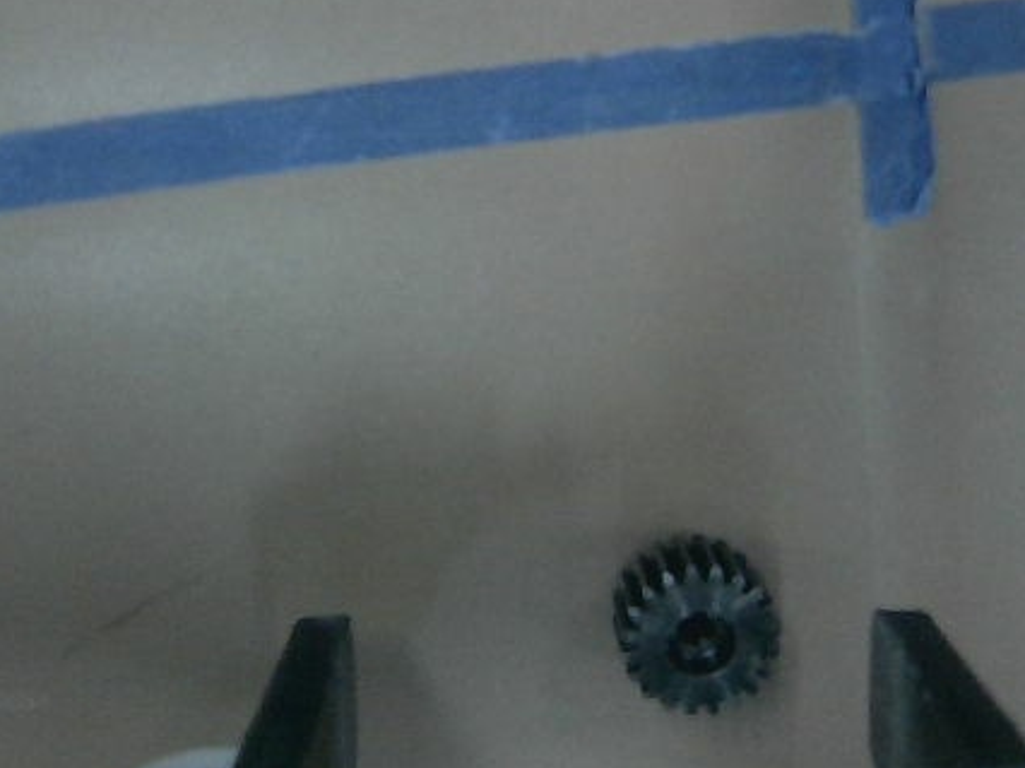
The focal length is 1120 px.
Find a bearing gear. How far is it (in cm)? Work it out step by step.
Position in the image: (698, 627)
Edge pixels: (656, 547), (730, 696)
Size in pixels = √((730 - 656)² + (696 - 547)²) = 166 px
Physical size ≈ 2.3 cm
Distance from the camera = focal length × physical size / size in pixels = 1120 × 2.3 / 166 = 15.5 cm
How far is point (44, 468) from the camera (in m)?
0.153
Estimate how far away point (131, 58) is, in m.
0.144
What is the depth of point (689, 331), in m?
0.154
